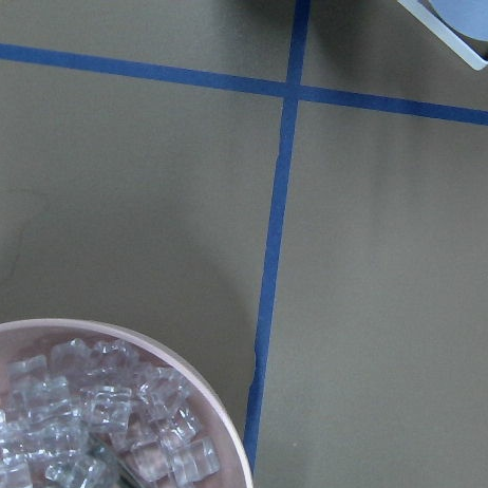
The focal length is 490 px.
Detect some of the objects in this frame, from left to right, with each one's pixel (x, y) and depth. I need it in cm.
- clear plastic cube: [33, 369], 29.3 cm
- clear plastic cube: [72, 359], 29.4 cm
- clear plastic cube: [106, 409], 29.8 cm
- clear plastic cube: [115, 354], 29.6 cm
- clear plastic cube: [151, 462], 30.7 cm
- clear plastic cube: [176, 432], 30.7 cm
- clear plastic cube: [194, 462], 30.9 cm

